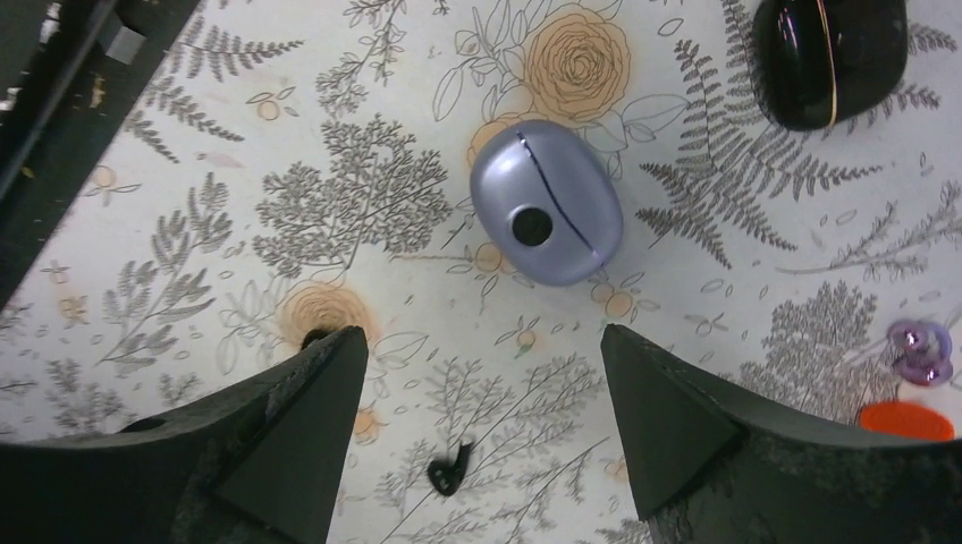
[request] Should the TCP slide left or right to align with the purple case at (545, 202)?
[reply] right
[request] Is the black case at (828, 57) on the gripper's right or left side?
[reply] right
[request] Looking down the gripper's axis, how far ahead of the tips is the purple case at (545, 202)? Spell it out.
[reply] five centimetres
[request] The black case at (828, 57): how far in front of the fingers, along the direction the hand points? Spell it out.
[reply] eight centimetres
